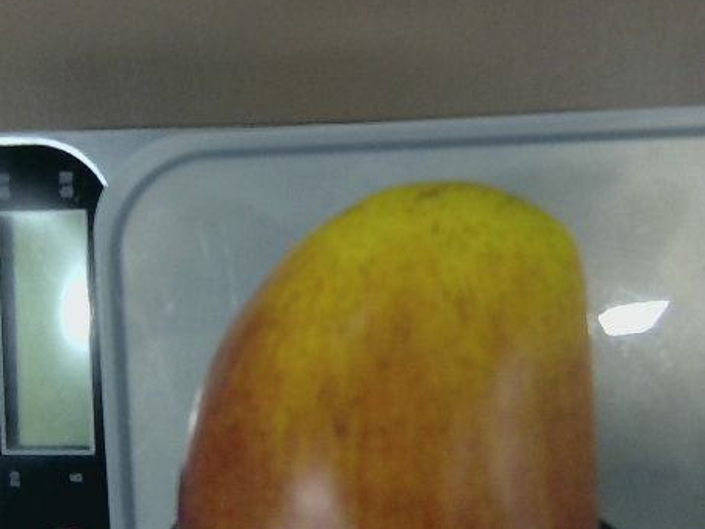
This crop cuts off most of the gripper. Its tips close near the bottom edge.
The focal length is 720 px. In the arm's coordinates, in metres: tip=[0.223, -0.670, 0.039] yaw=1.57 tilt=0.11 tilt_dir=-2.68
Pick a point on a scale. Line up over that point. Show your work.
Scale: at (76, 269)
Spot straight below the gripper: (375, 476)
Gap right in the image ≈ -0.066 m
Gap up in the image ≈ 0.055 m
Image right, in the arm's axes = (cos(yaw), sin(yaw)) = (cos(1.57), sin(1.57)) = (0.001, 1.000)
Image up, in the arm's axes = (-sin(yaw), cos(yaw)) = (-1.000, 0.001)
Move = gap right × image right + gap up × image up = -0.066 × (0.001, 1.000) + 0.055 × (-1.000, 0.001) = (-0.055, -0.066) m
Goal = tip + move = (0.223, -0.670) + (-0.055, -0.066) = (0.168, -0.736) m
Length of the move = √((-0.055)² + (-0.066)²) = 0.086 m
Lined up before the move (within 0.02 m)? 0.086 ≥ 0.02, so no
